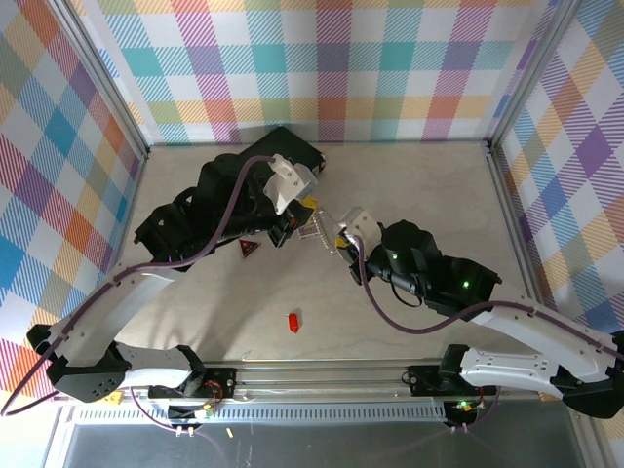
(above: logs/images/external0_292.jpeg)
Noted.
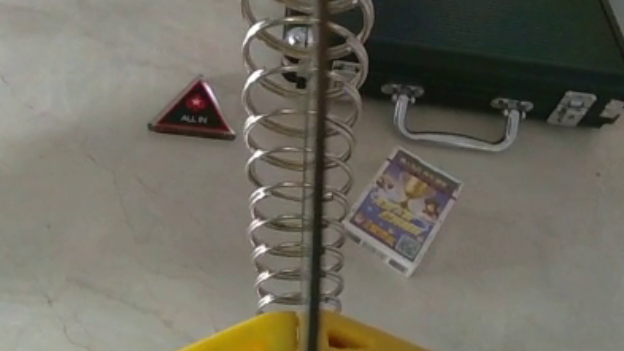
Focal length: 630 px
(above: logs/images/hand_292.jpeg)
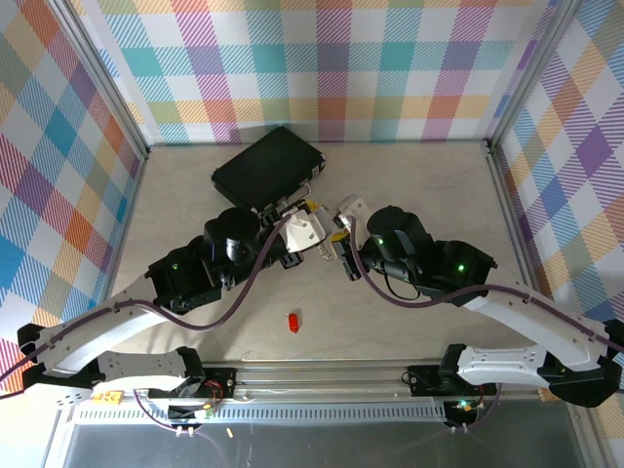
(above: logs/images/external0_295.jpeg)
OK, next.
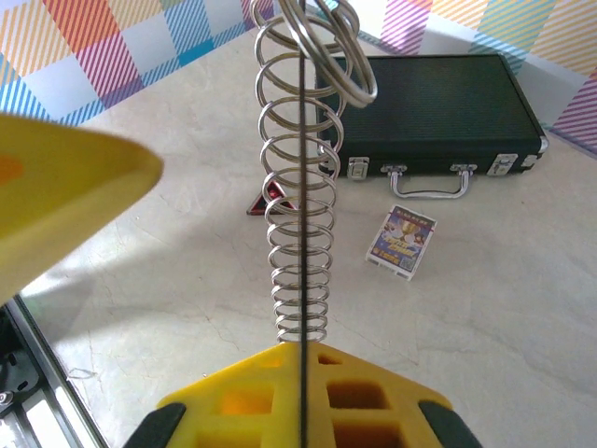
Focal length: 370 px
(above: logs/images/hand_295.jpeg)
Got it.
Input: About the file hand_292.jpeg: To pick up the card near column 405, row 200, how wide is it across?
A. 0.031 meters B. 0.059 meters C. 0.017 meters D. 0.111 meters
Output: B. 0.059 meters
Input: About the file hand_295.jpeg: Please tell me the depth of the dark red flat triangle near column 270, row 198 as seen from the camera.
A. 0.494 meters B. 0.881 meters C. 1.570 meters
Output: A. 0.494 meters
